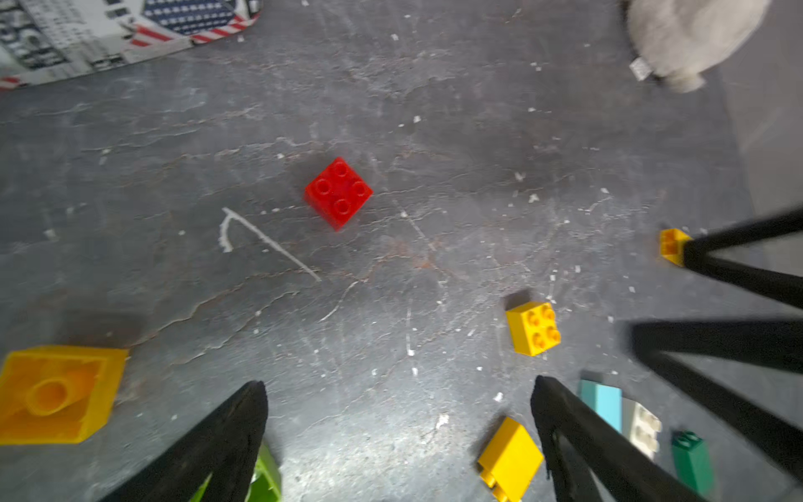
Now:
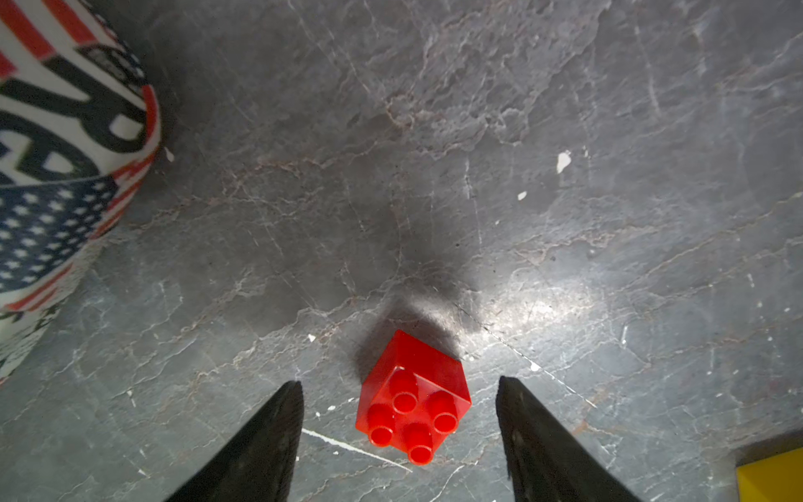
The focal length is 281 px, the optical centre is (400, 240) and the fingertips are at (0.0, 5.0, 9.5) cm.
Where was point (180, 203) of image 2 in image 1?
[233, 58]
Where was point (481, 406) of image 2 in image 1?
[373, 233]
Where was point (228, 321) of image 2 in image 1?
[227, 127]
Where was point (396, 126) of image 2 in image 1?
[353, 77]
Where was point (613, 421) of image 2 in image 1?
[444, 262]
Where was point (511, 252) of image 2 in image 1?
[395, 147]
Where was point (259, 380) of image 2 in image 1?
[229, 173]
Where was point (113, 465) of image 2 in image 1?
[22, 218]
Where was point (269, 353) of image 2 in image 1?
[246, 156]
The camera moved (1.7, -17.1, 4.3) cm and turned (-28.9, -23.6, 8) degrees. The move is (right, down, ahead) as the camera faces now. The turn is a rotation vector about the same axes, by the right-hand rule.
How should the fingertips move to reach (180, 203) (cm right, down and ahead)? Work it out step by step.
Match in image 1: (233, 58)
Lens distortion: small, but non-square pixels can throw off triangulation
Estimated depth ≈ 9.9 cm
Right of the camera = (x − centre x) × depth ÷ focal length = (180 − 400) × 9.9 ÷ 281 = -7.8 cm
Down from the camera = (y − centre y) × depth ÷ focal length = (203 − 240) × 9.9 ÷ 281 = -1.3 cm
From the fingertips = (right, down, depth) − fingertips = (-7.8, -1.3, 9.9) − (0.0, 5.0, 9.5) = (-7.8, -6.3, 0.4) cm
Is that point where the fingertips would close? no
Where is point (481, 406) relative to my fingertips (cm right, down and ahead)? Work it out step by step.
Match in image 1: (373, 233)
Lens distortion: small
Corrected for the turn = (373, 233) rotated by (28.9, 23.6, -8) degrees = (487, 65)
Shift in y = 65 − 406 = -341 px
Pixels from centre = 65 − 240 = -175 px
Depth = (focal length × move down − pixels from centre × move ahead) ÷ shift = (281 × (-17.1) − (-175) × 4.3) ÷ (-341) = (-4805.1 − (-752.5)) ÷ (-341) = -4052.6 ÷ (-341) = 11.9 cm
Right of the camera ≈ 3.4 cm
Down from the camera ≈ 6.6 cm
From the fingertips = (right, down, depth) − fingertips = (3.4, 6.6, 11.9) − (0.0, 5.0, 9.5) = (3.4, 1.6, 2.4) cm
Is that point where the fingertips would close? no
